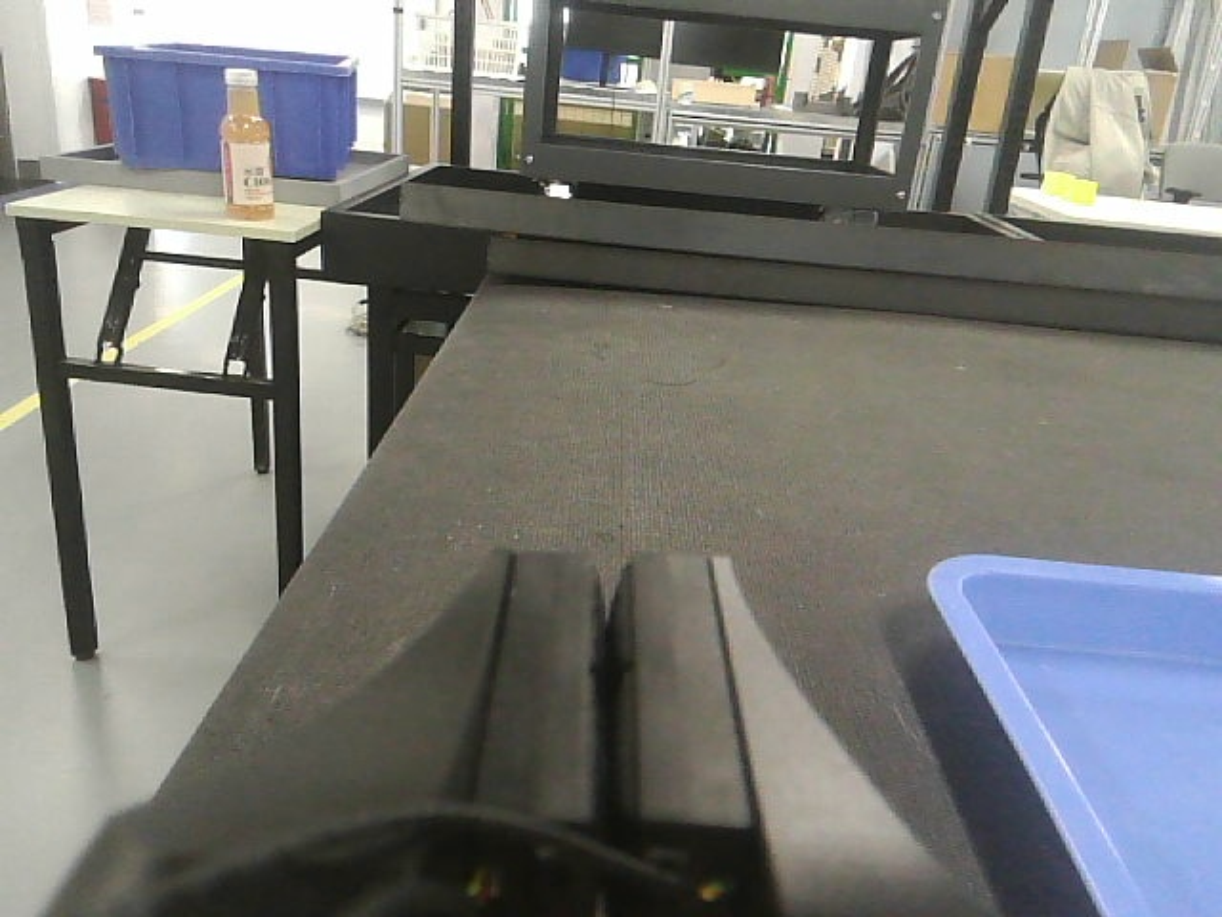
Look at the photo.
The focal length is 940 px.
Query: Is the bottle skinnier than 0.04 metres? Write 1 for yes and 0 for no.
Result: 0
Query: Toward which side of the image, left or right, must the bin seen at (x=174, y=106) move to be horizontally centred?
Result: Right.
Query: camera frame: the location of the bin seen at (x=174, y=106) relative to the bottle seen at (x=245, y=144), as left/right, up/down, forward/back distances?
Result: 0.133 metres to the left, 0.081 metres up and 0.104 metres forward.
